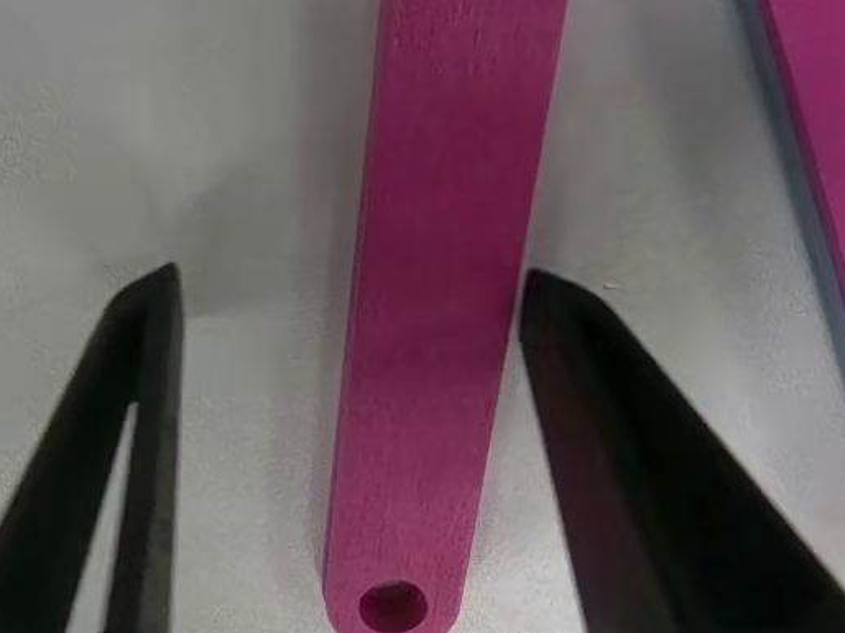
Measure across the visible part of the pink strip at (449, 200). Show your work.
Physical size ≈ 1.8 cm
Endpoints: (363, 186), (529, 213)
Size in the image = √((529 - 363)² + (213 - 186)²) = 168 px
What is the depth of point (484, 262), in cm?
11.6
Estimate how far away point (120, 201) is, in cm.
12.2
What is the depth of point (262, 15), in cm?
11.3
